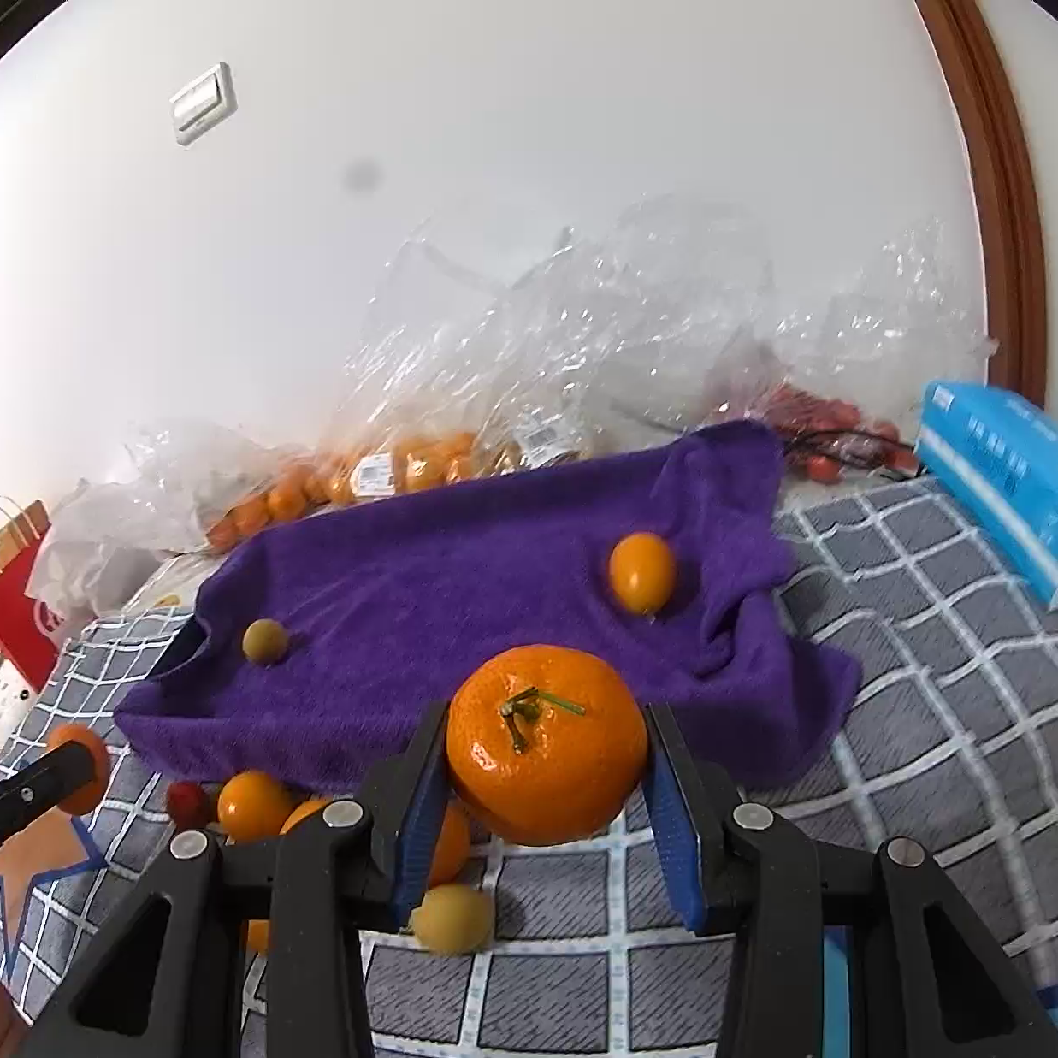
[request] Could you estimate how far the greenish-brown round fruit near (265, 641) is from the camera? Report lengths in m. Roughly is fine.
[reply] Maybe 0.27m.
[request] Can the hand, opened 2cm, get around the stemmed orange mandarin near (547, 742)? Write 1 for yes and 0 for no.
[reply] 0
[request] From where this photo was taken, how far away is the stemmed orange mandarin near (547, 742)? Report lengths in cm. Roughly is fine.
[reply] Roughly 9cm.
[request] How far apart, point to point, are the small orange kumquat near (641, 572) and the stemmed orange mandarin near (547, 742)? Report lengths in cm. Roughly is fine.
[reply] I'd say 15cm.
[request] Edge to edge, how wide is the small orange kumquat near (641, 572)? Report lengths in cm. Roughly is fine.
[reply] Just about 3cm.
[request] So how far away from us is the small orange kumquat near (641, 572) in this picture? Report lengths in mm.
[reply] Around 235mm.
